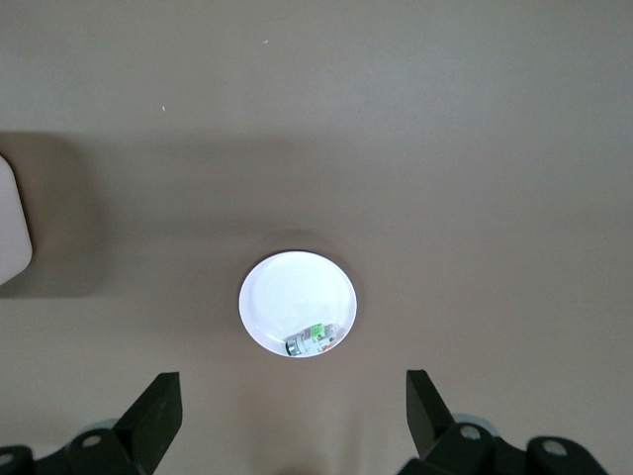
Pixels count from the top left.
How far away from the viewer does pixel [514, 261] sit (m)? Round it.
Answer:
0.60 meters.
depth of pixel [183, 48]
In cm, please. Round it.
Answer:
51 centimeters.
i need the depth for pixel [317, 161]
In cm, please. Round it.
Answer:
55 centimeters.
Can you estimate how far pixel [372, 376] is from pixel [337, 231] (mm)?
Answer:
269 millimeters.
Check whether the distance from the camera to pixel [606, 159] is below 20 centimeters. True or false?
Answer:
False.
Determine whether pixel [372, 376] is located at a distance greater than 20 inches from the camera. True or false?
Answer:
True.
